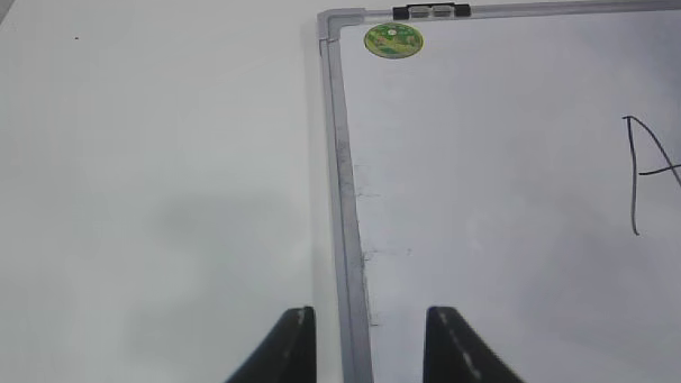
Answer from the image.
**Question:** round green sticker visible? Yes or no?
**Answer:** Yes.

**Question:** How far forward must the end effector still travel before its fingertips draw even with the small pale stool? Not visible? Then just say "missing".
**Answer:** missing

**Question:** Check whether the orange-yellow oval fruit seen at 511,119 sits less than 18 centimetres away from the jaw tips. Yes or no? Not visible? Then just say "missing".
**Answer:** missing

